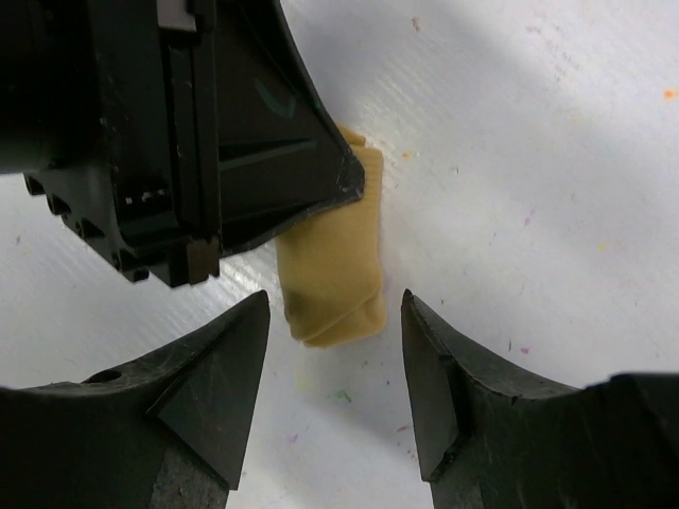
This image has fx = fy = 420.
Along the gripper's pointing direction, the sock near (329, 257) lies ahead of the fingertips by 22 millimetres.
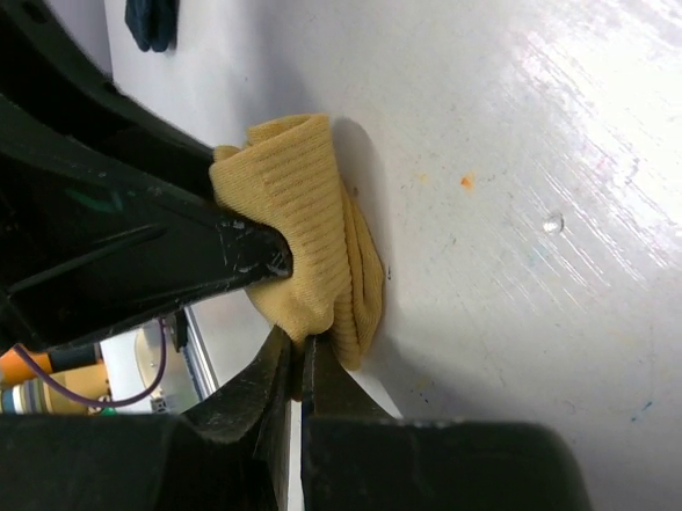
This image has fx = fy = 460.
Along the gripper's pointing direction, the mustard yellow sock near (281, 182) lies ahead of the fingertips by 10 millimetres.
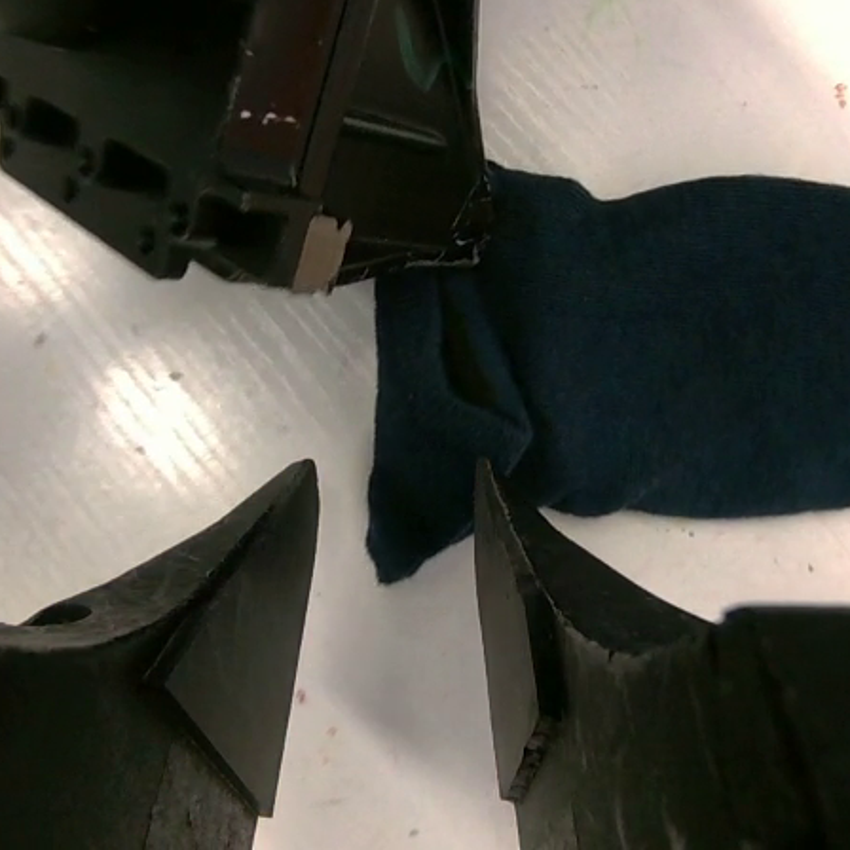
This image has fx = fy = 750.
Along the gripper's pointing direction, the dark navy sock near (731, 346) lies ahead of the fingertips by 39 millimetres.
